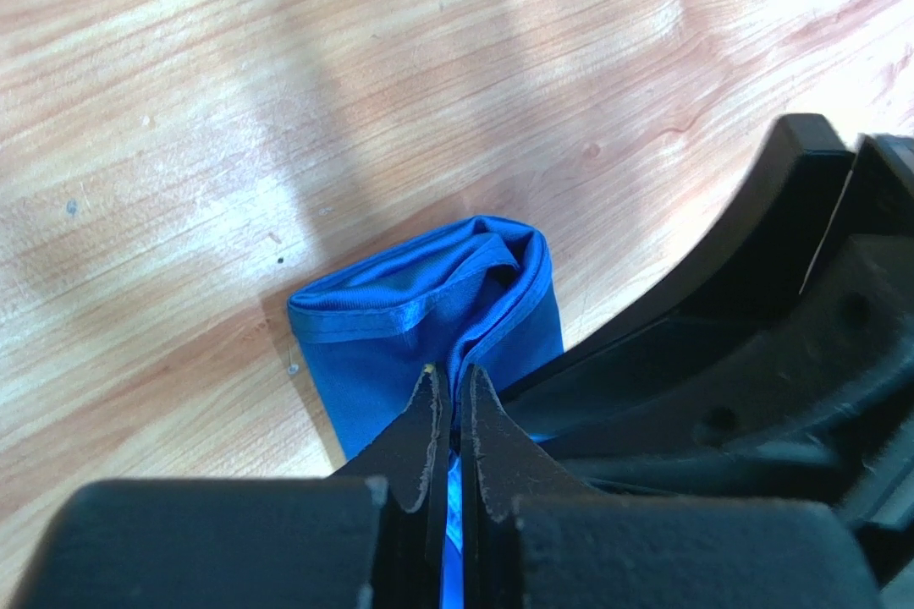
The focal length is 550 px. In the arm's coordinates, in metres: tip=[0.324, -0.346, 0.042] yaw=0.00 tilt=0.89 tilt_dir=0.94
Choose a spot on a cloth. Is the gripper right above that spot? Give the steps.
Cloth: pixel (446, 301)
Where the gripper would land: (398, 353)
Gap right in the image ≈ -0.001 m
Gap up in the image ≈ 0.021 m
Image right, in the arm's axes = (cos(yaw), sin(yaw)) = (cos(0.00), sin(0.00)) = (1.000, 0.000)
Image up, in the arm's axes = (-sin(yaw), cos(yaw)) = (0.000, 1.000)
Move = gap right · image right + gap up · image up = -0.001 · (1.000, 0.000) + 0.021 · (0.000, 1.000) = (-0.001, 0.021) m
New position = tip + move = (0.324, -0.346) + (-0.001, 0.021) = (0.323, -0.325) m
Distance to move = √((-0.001)² + 0.021²) = 0.021 m
Lined up (within 0.02 m)? 0.021 ≥ 0.02, so no
